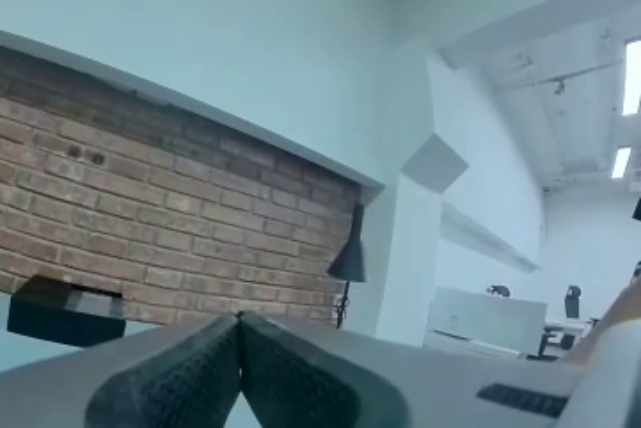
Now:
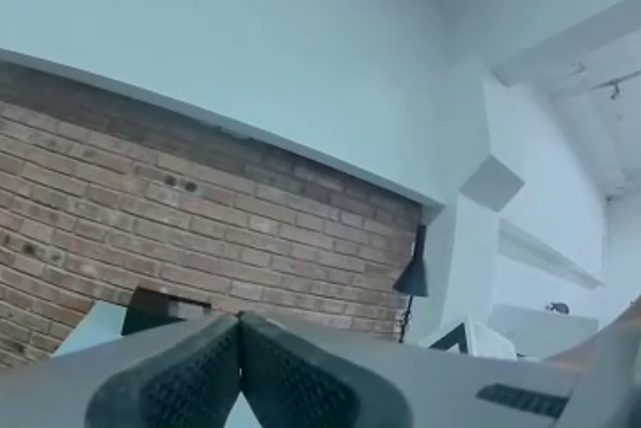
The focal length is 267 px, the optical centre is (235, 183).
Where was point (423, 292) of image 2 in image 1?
[360, 276]
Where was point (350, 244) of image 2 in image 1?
[282, 225]
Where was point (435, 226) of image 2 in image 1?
[374, 207]
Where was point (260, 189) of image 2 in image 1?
[179, 162]
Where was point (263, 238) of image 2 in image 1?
[182, 218]
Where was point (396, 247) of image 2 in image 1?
[333, 229]
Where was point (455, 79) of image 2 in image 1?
[399, 57]
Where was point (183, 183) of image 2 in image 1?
[89, 155]
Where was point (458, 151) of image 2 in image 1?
[400, 130]
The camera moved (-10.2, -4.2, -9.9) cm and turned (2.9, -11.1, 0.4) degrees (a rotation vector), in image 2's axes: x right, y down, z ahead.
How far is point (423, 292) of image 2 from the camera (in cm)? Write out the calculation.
Same point in image 1: (360, 276)
Lens distortion: too large to triangulate
Depth ≈ 70.9 cm
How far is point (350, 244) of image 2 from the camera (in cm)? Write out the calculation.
Same point in image 1: (282, 225)
Lens distortion: too large to triangulate
Depth ≈ 101.6 cm
